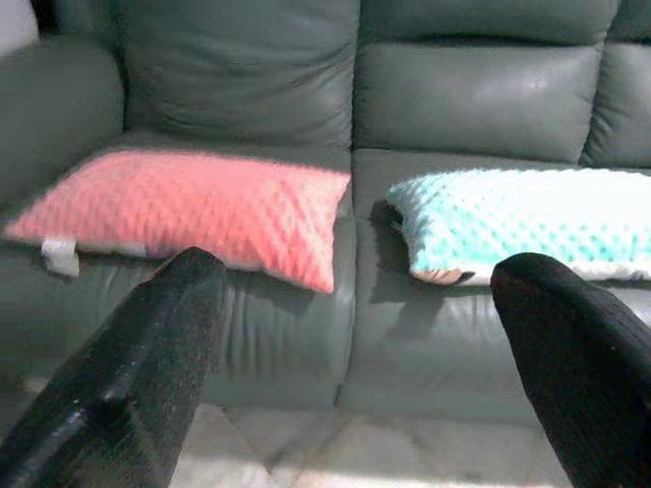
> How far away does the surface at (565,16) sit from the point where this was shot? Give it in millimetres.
851 millimetres
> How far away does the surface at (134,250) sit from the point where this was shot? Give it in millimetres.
553 millimetres
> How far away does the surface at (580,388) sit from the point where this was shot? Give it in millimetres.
70 millimetres
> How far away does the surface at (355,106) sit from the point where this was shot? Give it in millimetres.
954 millimetres
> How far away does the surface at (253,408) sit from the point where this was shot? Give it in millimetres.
848 millimetres
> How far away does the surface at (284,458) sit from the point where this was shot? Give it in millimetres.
828 millimetres
